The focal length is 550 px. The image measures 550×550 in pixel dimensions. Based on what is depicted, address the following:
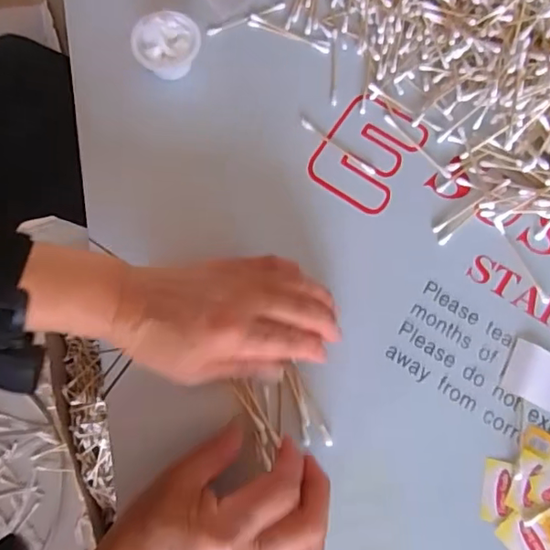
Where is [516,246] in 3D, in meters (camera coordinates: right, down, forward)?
(0.186, -0.023, 0.422)

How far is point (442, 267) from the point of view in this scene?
41.6 cm

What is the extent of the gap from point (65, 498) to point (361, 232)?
2.016 feet

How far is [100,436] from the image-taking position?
74.2cm

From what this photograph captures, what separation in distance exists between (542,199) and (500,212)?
0.03 m

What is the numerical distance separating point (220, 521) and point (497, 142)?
1.112ft

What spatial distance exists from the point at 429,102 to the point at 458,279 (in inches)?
5.81

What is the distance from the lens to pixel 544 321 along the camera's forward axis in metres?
0.41

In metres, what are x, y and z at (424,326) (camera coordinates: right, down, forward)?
(0.110, 0.037, 0.406)

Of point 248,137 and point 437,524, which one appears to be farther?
point 248,137

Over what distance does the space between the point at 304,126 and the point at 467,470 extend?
28.2 cm

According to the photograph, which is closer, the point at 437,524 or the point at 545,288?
the point at 437,524

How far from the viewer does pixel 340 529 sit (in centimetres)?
37.4

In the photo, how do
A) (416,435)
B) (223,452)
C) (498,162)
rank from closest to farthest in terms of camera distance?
(223,452), (416,435), (498,162)

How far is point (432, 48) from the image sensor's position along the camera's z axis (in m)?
0.45

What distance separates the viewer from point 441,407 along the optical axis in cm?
39.3

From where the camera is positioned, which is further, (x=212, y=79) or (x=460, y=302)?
(x=212, y=79)

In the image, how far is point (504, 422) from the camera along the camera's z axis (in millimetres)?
390

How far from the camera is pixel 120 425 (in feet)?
1.28

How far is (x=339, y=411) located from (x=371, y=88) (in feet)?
0.85

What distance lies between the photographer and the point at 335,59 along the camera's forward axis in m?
0.45

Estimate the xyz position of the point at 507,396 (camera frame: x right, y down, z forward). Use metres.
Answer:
(0.165, 0.086, 0.395)

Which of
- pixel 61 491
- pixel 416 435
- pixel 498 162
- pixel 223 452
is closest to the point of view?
pixel 223 452
